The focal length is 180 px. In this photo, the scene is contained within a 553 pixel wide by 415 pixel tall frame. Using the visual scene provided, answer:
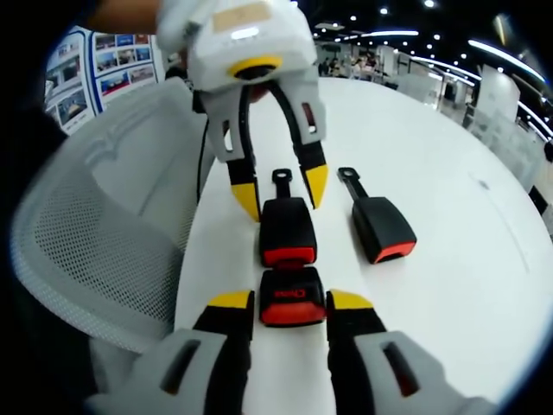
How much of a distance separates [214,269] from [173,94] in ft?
1.162

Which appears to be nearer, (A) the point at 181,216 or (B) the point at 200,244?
(B) the point at 200,244

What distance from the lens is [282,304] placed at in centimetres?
11.7

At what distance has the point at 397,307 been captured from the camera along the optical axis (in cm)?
12.8

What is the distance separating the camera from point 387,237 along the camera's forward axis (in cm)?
14.6

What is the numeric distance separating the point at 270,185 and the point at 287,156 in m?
0.084

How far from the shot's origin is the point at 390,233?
148 millimetres

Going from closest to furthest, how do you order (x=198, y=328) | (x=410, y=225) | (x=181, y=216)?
(x=198, y=328), (x=410, y=225), (x=181, y=216)

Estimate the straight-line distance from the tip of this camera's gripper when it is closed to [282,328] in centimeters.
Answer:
3.7

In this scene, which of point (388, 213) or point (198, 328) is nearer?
point (198, 328)

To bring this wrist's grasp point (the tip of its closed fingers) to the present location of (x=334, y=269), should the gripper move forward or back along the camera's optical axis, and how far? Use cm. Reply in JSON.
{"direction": "forward", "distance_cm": 3.9}

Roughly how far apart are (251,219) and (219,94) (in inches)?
5.56

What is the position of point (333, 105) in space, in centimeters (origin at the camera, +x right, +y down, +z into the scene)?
(17.5, -37.3, 54.8)

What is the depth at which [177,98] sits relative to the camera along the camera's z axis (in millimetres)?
280

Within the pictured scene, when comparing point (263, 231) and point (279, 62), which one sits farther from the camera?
point (263, 231)

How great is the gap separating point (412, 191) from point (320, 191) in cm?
17.7

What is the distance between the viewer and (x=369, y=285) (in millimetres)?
148

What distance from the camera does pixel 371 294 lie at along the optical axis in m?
0.142

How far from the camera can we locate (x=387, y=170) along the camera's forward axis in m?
0.268

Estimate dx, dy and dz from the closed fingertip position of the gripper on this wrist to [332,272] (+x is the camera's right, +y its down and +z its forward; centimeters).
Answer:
(4.2, -0.4, 3.6)

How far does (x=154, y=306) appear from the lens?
0.135 m

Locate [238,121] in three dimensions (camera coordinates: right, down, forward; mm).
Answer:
(-36, -70, 128)

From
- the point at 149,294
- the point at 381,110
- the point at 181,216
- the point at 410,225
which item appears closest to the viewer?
the point at 149,294

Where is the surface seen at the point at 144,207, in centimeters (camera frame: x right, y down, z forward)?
(-16.9, -0.4, 17.6)

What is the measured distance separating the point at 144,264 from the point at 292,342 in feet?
0.551

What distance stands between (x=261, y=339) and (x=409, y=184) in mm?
291

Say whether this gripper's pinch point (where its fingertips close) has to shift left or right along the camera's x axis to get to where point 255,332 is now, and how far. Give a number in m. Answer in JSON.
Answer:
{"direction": "left", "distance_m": 0.027}
